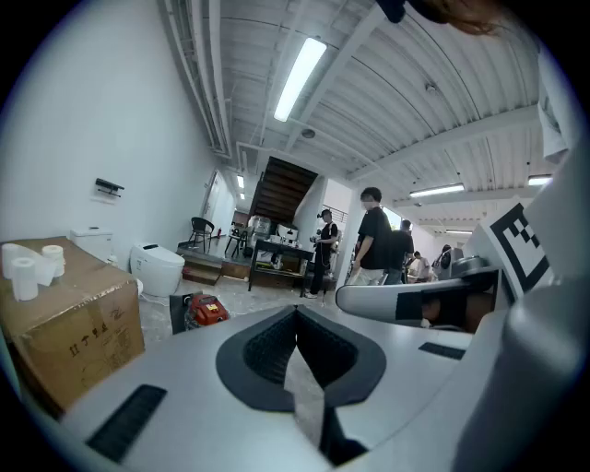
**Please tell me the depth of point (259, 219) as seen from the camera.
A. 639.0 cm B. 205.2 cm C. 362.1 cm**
C

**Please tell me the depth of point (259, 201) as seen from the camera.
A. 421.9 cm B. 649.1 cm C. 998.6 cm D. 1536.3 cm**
A

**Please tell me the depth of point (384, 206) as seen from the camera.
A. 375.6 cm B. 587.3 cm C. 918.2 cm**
A

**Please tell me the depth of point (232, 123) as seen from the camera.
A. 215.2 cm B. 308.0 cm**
A

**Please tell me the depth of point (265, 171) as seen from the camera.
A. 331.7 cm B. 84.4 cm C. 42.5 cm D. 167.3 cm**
A

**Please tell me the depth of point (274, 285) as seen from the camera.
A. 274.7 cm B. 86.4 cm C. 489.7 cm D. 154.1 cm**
A

